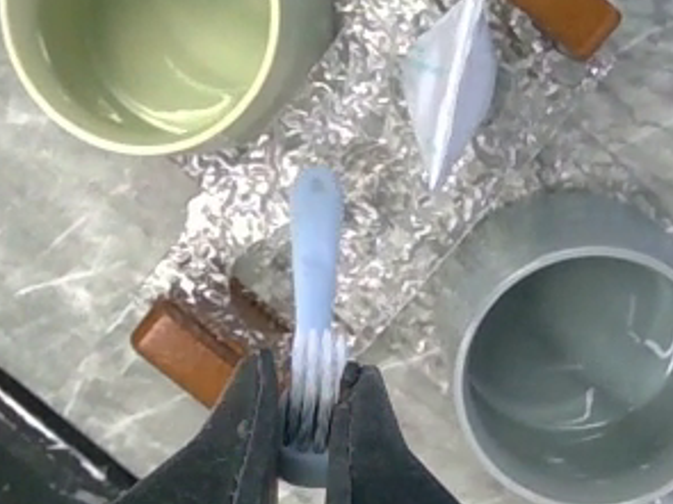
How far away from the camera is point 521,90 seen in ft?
1.277

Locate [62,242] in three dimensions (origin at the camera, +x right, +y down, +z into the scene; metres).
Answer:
(-0.117, -0.004, 0.425)

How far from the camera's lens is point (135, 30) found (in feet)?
1.307

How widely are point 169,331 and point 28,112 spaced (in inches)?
5.19

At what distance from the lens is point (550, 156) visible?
0.394 m

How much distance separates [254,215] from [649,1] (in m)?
0.177

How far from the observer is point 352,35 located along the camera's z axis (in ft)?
1.284

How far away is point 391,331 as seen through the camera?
41.5 centimetres

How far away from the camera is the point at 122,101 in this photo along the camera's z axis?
1.298ft

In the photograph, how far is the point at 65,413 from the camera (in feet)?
1.446

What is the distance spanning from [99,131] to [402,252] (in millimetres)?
139

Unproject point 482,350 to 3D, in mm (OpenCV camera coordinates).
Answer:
(59, 40, 400)

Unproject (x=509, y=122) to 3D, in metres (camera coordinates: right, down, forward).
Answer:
(0.069, -0.052, 0.392)

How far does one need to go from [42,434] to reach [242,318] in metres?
0.124

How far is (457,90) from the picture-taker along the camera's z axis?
233 millimetres

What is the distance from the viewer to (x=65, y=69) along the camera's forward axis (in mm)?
351

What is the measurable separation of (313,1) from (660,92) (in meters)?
0.145
